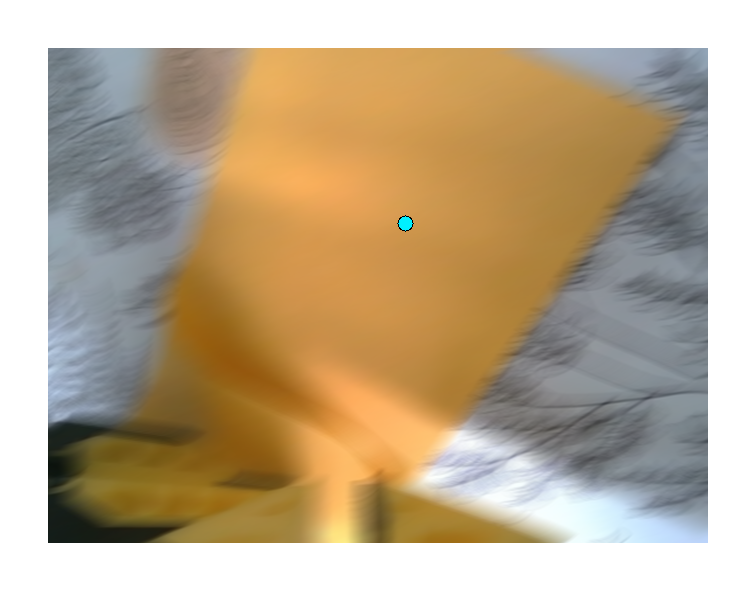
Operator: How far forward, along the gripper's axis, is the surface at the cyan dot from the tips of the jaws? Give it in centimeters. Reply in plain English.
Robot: Close to 3.8 cm.
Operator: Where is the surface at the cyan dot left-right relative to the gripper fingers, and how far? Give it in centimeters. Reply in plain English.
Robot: It's 1.5 cm right.
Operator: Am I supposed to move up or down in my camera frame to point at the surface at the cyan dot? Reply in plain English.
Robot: Shift up.
